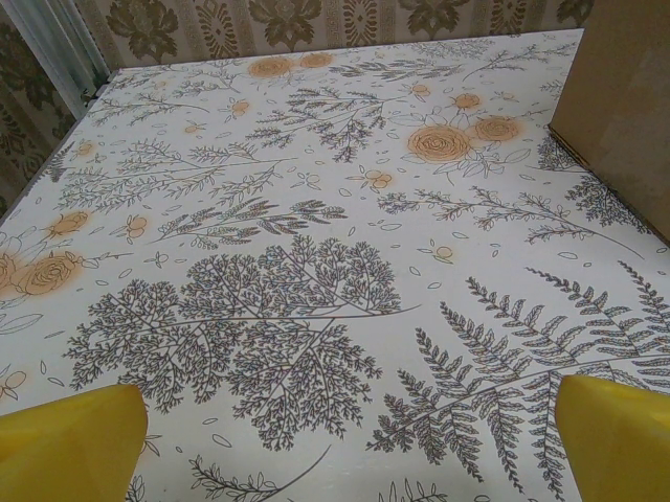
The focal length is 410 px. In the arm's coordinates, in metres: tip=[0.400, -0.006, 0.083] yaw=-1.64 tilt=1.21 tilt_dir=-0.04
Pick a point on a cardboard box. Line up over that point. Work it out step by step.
Cardboard box: pixel (610, 120)
Where the gripper would land: (361, 480)
Error right in the picture ≈ 0.140 m
Error up in the picture ≈ 0.156 m
Picture right, in the arm's axes = (cos(yaw), sin(yaw)) = (cos(-1.64), sin(-1.64)) = (-0.069, -0.998)
Picture up, in the arm's axes = (-sin(yaw), cos(yaw)) = (0.998, -0.069)
Move = error right × picture right + error up × picture up = 0.140 × (-0.069, -0.998) + 0.156 × (0.998, -0.069) = (0.146, -0.150) m
Target = tip + move = (0.400, -0.006) + (0.146, -0.150) = (0.546, -0.156) m
Length of the move = √(0.146² + (-0.150)²) = 0.209 m
Lined up before the move (within 0.02 m)? 0.209 ≥ 0.02, so no
